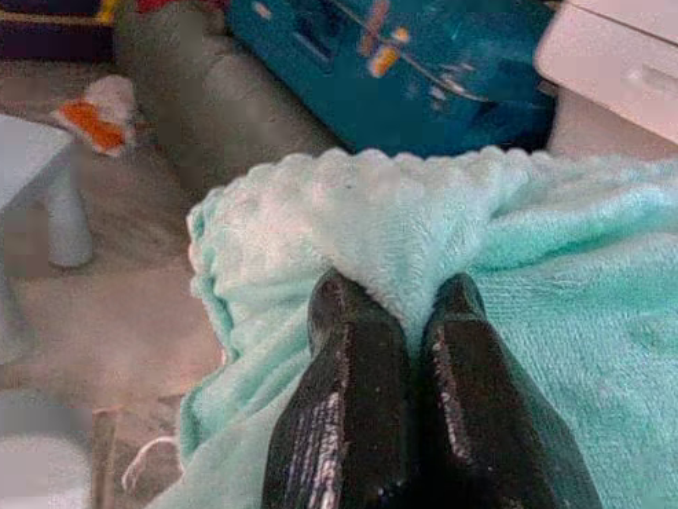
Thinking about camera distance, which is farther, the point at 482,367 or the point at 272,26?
the point at 272,26

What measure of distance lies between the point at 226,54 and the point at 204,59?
4.9 cm

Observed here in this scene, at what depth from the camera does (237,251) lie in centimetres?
15.0

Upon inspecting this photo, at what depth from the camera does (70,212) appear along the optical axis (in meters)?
1.024

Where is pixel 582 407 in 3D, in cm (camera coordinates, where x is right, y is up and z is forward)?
(4.3, -2.7, 9.7)

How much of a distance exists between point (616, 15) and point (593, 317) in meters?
0.630

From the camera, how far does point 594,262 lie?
0.109 m

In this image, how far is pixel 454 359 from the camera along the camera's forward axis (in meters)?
0.069

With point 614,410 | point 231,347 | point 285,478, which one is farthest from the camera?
point 231,347

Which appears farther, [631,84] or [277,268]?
[631,84]

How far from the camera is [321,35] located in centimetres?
82.2

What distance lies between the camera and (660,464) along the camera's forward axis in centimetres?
9.2

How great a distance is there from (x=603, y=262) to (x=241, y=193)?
0.334ft

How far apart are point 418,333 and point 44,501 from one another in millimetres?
260

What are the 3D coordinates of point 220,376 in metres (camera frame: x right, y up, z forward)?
(-0.027, -0.028, 0.131)

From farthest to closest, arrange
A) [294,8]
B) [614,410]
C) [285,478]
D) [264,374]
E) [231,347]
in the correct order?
1. [294,8]
2. [231,347]
3. [264,374]
4. [614,410]
5. [285,478]

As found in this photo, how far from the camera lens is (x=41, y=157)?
0.902m

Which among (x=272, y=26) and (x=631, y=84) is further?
(x=272, y=26)

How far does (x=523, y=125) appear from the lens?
28.71 inches

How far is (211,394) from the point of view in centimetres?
12.9

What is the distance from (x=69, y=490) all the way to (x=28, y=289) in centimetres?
88.5

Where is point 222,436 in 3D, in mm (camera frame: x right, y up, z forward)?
(-19, -29, 91)

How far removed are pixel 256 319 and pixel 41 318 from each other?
1008 mm
